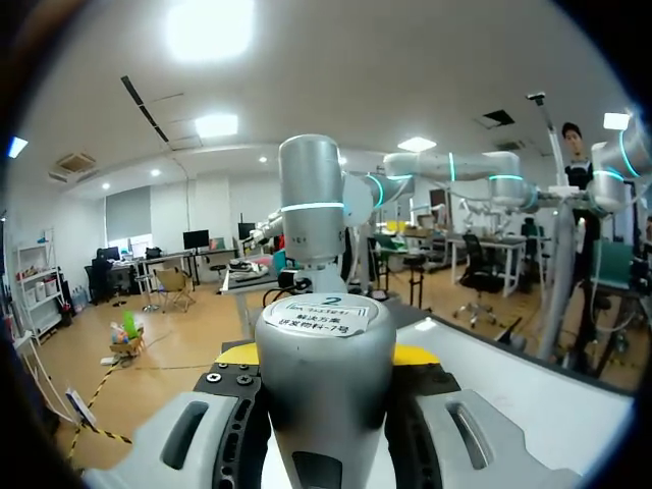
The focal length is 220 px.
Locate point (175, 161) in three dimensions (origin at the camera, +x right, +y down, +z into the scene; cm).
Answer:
(-284.5, -166.2, 293.2)

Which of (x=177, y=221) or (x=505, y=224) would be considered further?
(x=177, y=221)

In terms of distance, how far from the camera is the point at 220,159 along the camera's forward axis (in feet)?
11.429

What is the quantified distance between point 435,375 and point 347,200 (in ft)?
1.084

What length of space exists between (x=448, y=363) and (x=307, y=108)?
3016 millimetres

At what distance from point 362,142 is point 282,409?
426.4 centimetres

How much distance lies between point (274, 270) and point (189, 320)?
74.40 inches

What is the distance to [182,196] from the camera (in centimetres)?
397.9

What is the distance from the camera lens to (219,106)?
192.1 cm

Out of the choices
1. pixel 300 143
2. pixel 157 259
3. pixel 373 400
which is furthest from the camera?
pixel 157 259

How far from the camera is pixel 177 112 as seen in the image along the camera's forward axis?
1689 mm

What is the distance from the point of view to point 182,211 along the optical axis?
4.016m

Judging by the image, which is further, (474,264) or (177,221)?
(177,221)

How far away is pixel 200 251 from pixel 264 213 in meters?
1.716

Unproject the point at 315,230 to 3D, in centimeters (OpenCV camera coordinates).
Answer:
(-2.2, -3.0, 29.7)

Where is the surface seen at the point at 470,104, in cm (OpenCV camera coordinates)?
(183.8, -195.9, 190.1)

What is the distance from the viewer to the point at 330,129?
3147mm

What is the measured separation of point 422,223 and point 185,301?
187.39 inches

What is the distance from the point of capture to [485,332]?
1581 mm

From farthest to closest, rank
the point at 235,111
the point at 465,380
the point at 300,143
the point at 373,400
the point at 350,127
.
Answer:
the point at 350,127 > the point at 235,111 > the point at 465,380 > the point at 300,143 > the point at 373,400

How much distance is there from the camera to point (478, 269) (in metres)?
1.982

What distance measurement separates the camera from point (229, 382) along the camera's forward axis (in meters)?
0.066

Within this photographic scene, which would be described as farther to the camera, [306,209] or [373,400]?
[306,209]
